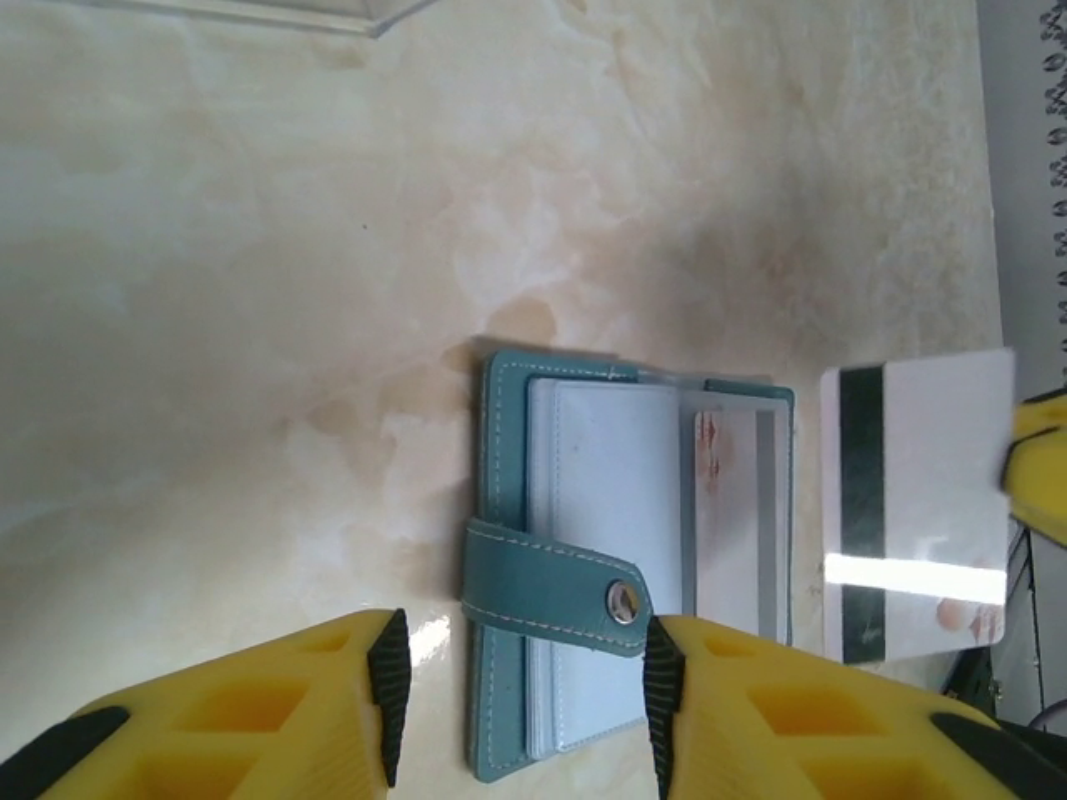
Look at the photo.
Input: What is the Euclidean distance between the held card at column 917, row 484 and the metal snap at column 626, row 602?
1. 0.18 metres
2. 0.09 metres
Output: 2.
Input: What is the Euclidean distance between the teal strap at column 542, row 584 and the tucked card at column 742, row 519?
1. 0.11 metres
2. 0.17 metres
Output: 1.
